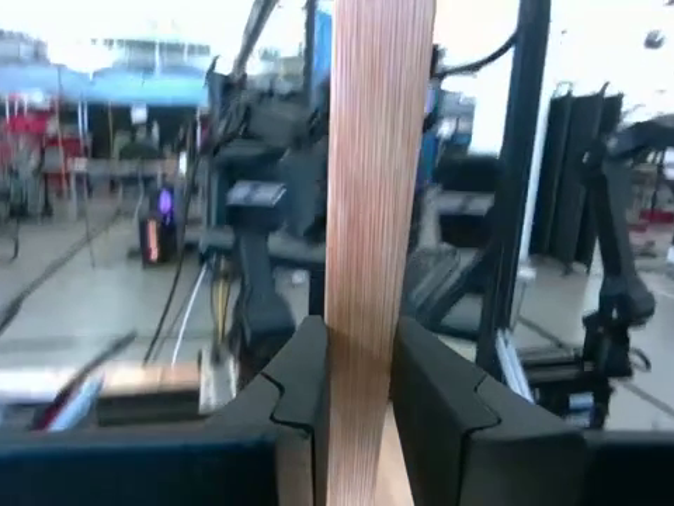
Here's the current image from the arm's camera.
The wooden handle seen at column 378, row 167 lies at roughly eight centimetres from the camera.
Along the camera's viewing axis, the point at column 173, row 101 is four hundred fifty-one centimetres out.
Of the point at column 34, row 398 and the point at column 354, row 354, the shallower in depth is the point at column 354, row 354.
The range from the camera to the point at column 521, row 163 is sixty-four centimetres.
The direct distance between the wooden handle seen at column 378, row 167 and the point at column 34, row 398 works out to seventy-two centimetres.
